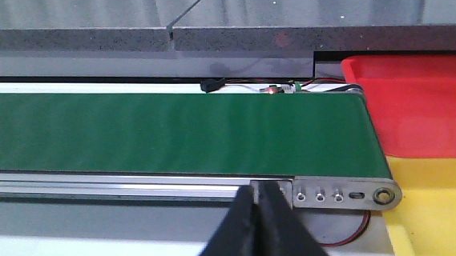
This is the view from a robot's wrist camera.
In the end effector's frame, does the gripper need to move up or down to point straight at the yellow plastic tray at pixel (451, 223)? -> down
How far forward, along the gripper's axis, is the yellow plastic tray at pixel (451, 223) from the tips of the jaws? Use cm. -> 19.3
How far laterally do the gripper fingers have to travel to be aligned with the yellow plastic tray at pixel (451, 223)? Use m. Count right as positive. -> +0.168
